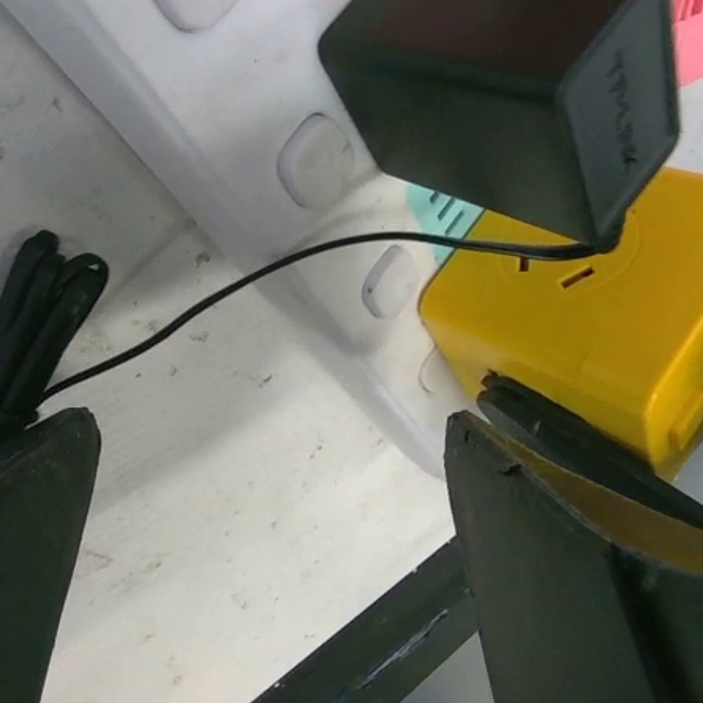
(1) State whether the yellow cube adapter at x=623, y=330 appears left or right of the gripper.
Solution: Right
